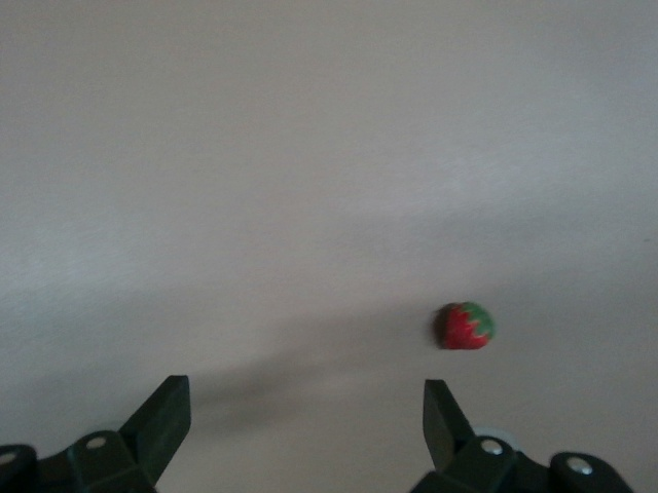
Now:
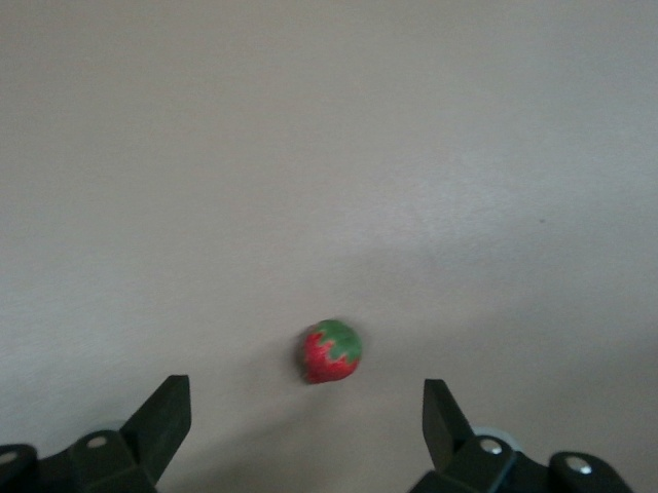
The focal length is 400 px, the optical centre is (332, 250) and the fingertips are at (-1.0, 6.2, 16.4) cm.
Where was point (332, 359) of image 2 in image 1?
[477, 335]
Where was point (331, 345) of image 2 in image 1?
[478, 324]
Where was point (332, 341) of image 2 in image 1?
[478, 321]
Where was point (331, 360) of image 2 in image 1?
[476, 335]
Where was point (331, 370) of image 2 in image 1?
[473, 342]
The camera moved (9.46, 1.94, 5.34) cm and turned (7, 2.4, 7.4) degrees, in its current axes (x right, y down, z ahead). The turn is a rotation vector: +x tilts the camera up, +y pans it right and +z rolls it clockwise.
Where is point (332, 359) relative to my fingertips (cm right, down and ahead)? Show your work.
Match in image 1: (477, 335)
Lens distortion: small
With the camera's turn undone = (477, 335) rotated by (-7, -2.4, -7.4) degrees = (476, 367)
Parallax in x = 476 - 332 = 144 px
Pixels from centre = 476 - 332 = 144 px
Depth = (focal length · move right - pixels from centre · move ahead) / parallax = (400 · 9.46 - 144 · 5.34) / 144 = (3784 - 768.96) / 144 = 3015.04 / 144 = 20.9 cm
Right of the camera = (x - centre x) · depth / focal length = (332 - 332) · 20.9 / 400 = 0.0 cm
Down from the camera = (y - centre y) · depth / focal length = (359 - 250) · 20.9 / 400 = 5.7 cm
Offset = (right, down, depth) - fingertips = (0.0, 5.7, 20.9) - (-1.0, 6.2, 16.4) = (1.0, -0.5, 4.5) cm
Would the fingertips close on that exact spot? no
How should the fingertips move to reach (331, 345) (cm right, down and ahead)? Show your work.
Match in image 1: (478, 324)
Lens distortion: small
With the camera's turn undone = (478, 324) rotated by (-7, -2.4, -7.4) degrees = (475, 355)
Parallax in x = 475 - 331 = 144 px
Pixels from centre = 475 - 332 = 143 px
Depth = (focal length · move right - pixels from centre · move ahead) / parallax = (400 · 9.46 - 143 · 5.34) / 144 = (3784 - 763.62) / 144 = 3020.38 / 144 = 21.0 cm
Right of the camera = (x - centre x) · depth / focal length = (331 - 332) · 21.0 / 400 = -0.1 cm
Down from the camera = (y - centre y) · depth / focal length = (345 - 250) · 21.0 / 400 = 5.0 cm
Offset = (right, down, depth) - fingertips = (-0.1, 5.0, 21.0) - (-1.0, 6.2, 16.4) = (0.9, -1.2, 4.6) cm
Would the fingertips close on that exact spot? no
